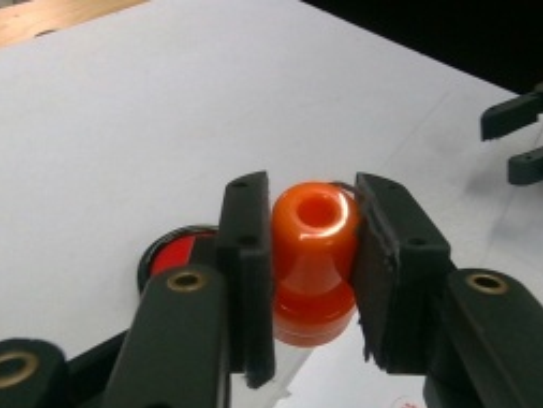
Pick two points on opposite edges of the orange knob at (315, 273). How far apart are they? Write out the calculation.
Physical size ≈ 3.8 cm
Opposite edges: (315, 183), (315, 344)
Apparent size = 344 - 183 = 161 px
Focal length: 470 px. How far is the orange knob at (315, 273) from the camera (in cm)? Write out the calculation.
Depth = focal length × physical size / apparent size = 470 × 3.8 / 161 = 11.1 cm
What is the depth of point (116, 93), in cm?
34.6
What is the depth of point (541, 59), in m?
0.559
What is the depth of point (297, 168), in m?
0.326
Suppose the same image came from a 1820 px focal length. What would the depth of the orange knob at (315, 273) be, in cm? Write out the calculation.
Depth = focal length × physical size / apparent size = 1820 × 3.8 / 161 = 43.0 cm
